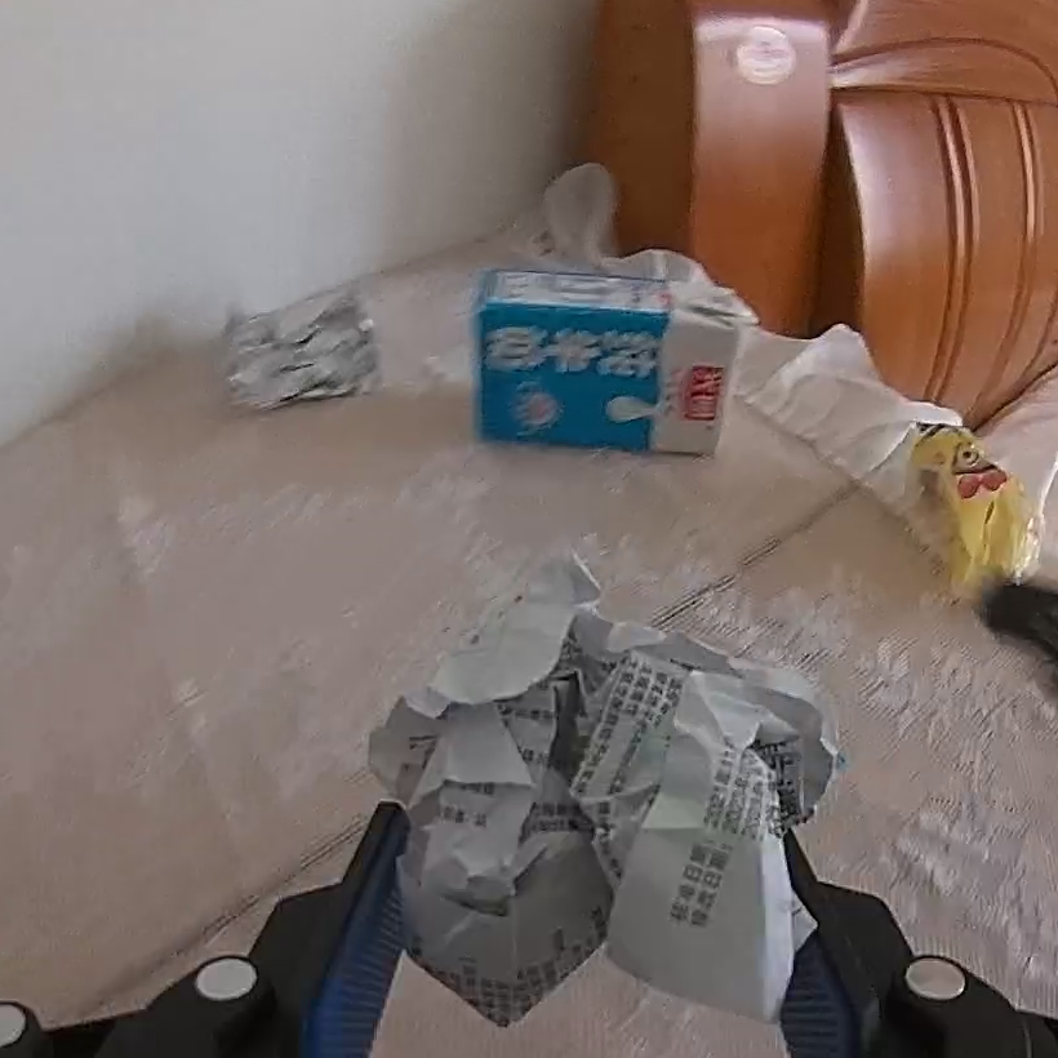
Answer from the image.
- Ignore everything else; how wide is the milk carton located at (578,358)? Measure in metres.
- 0.100 metres
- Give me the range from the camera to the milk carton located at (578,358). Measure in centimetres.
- 30.0 centimetres
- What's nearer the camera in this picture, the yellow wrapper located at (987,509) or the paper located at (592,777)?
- the paper
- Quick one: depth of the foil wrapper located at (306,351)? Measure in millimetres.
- 369 millimetres
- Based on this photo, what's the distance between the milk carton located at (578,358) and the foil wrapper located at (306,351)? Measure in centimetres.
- 15.8 centimetres
